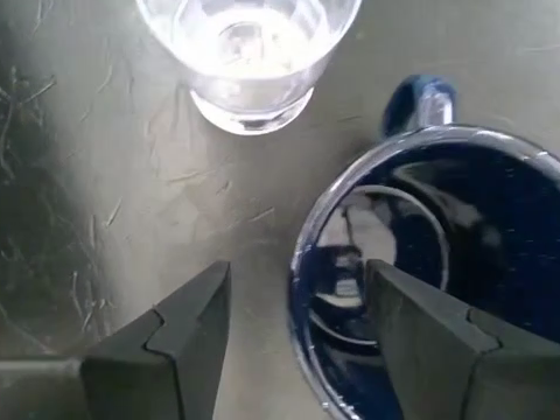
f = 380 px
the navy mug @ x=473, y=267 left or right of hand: right
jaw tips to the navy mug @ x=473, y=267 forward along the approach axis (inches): 2
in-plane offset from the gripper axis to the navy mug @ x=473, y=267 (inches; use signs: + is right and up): [3, -1]
